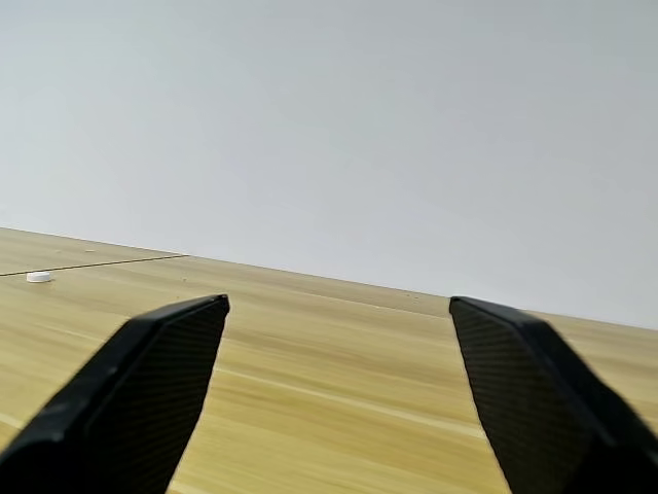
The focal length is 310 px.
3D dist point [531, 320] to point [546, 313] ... 551 mm
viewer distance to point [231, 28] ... 534 mm
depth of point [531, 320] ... 68 mm
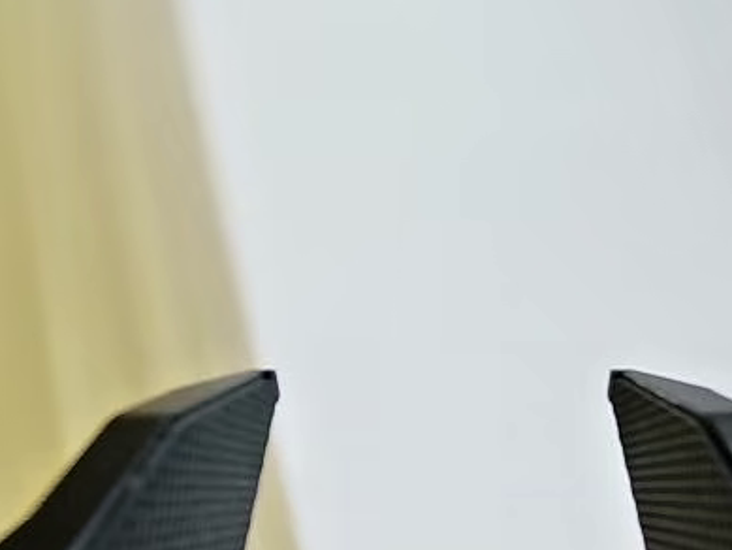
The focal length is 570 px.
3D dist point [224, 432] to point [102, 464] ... 19 mm
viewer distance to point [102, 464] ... 62 mm
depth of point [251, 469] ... 88 mm
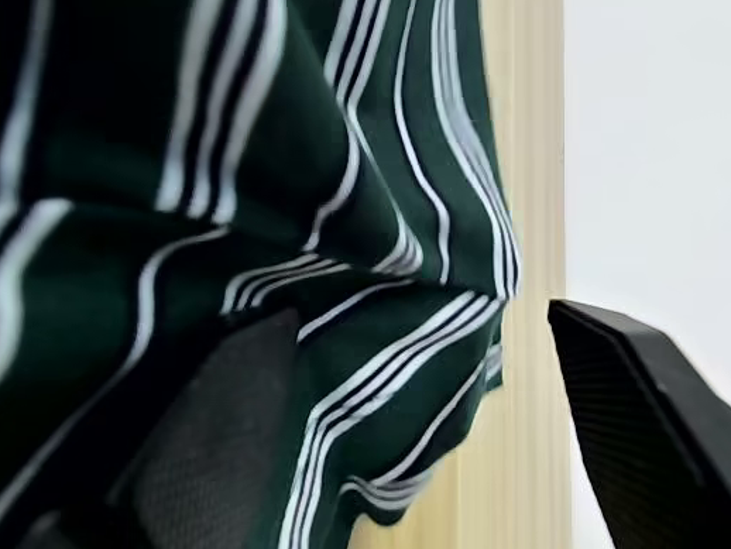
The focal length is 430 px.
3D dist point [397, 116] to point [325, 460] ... 98 mm
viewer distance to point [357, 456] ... 126 mm
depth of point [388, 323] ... 116 mm
